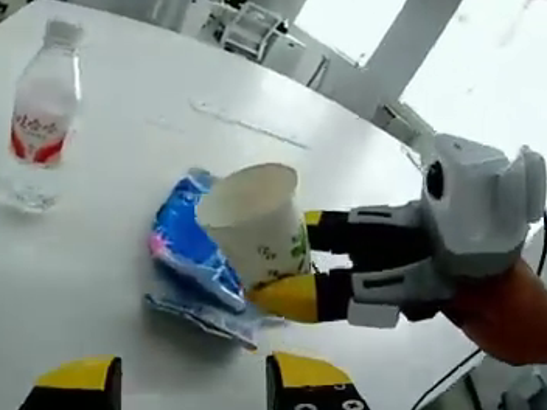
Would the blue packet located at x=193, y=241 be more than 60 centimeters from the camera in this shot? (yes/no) No
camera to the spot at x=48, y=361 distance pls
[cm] 16.5 centimeters or so.
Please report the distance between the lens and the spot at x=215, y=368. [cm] 24.2 centimeters or so.
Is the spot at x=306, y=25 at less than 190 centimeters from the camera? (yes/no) No
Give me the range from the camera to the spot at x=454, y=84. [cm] Estimated at 251.5 centimeters.
